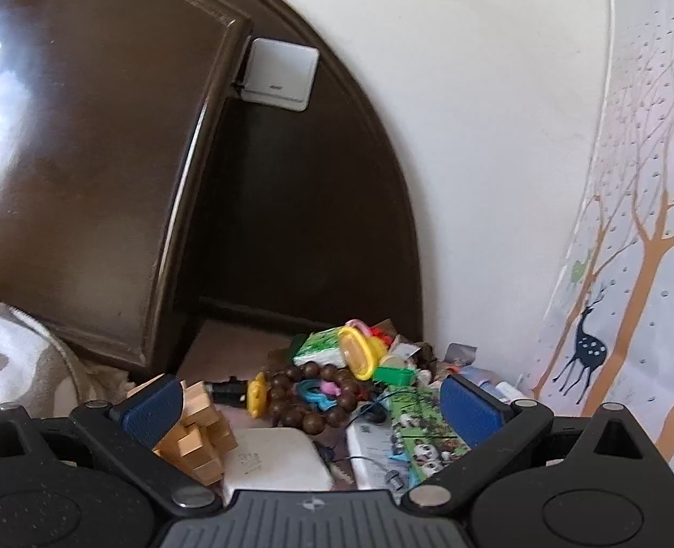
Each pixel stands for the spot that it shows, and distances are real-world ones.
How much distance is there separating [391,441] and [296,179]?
0.33 meters

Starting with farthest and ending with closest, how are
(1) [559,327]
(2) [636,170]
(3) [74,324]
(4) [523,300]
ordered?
(4) [523,300]
(1) [559,327]
(2) [636,170]
(3) [74,324]

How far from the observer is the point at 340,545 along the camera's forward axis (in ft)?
0.16

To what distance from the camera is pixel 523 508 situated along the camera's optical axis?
0.173ft

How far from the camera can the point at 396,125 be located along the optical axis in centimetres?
52.0

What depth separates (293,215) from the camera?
1.679 feet

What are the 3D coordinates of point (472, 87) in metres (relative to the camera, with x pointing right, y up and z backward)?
(0.200, 0.271, -0.517)

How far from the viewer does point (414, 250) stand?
54.0 cm

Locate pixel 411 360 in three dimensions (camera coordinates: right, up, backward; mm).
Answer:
(77, -88, -403)

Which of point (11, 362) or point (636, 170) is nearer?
point (11, 362)

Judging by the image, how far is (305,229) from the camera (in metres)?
0.52

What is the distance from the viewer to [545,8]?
0.49 meters

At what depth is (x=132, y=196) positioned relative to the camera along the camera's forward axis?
0.34 metres

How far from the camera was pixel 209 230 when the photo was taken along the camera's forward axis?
473mm

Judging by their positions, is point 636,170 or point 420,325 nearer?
point 636,170

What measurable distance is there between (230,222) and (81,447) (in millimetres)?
452

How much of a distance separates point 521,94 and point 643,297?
1.146 feet

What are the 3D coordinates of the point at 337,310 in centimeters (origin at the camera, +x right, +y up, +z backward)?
(0.1, -5.1, -55.6)

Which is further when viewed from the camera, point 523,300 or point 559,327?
point 523,300

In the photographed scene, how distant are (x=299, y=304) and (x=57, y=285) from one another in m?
0.32

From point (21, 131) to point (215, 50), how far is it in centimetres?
23.2

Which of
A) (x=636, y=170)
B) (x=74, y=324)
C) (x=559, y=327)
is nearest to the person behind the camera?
(x=74, y=324)

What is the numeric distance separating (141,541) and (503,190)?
0.62 meters
